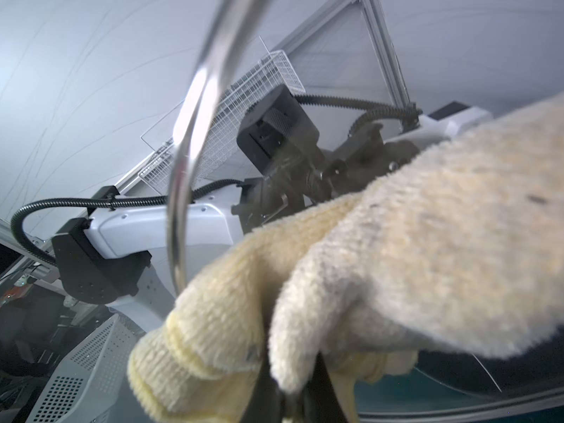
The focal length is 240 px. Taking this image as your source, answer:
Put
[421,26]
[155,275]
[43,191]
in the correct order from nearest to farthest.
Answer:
1. [155,275]
2. [421,26]
3. [43,191]

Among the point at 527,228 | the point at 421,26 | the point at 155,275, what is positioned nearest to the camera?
the point at 527,228

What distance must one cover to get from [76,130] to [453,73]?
0.843 m

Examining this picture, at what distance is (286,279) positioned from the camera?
0.079 metres

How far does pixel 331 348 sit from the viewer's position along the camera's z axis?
7.8 cm

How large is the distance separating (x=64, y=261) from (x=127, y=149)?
1.297ft

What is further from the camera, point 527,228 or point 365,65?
point 365,65

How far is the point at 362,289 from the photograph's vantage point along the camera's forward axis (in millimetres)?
66

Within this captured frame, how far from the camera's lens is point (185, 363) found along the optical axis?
7.5 cm

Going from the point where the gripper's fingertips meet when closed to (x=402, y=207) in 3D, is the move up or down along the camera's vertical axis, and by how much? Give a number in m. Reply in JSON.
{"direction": "up", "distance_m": 0.050}

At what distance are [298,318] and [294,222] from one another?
27 mm

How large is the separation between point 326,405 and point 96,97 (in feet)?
2.215

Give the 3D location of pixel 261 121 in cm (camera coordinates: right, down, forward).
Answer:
(-1.8, -7.4, 20.8)

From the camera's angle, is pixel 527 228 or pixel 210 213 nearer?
pixel 527 228

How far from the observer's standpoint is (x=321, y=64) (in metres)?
0.619

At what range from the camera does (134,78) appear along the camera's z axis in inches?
20.46

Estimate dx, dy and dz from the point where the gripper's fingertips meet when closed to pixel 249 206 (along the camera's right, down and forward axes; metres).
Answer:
(-0.034, -0.054, 0.144)

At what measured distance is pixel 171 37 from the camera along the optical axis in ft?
1.662

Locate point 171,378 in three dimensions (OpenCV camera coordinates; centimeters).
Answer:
(-3.8, 5.3, 8.2)

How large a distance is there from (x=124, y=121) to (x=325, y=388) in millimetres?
657

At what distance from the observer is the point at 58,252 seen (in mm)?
255

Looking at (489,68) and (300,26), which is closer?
(489,68)

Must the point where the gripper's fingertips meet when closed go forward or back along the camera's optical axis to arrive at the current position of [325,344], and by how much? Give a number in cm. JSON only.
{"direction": "back", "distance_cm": 1.9}

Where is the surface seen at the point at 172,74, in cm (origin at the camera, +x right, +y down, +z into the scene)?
(-24.7, -28.7, 53.4)

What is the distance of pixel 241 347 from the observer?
75 mm

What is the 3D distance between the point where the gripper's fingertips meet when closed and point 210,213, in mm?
174

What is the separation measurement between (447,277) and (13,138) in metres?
0.788
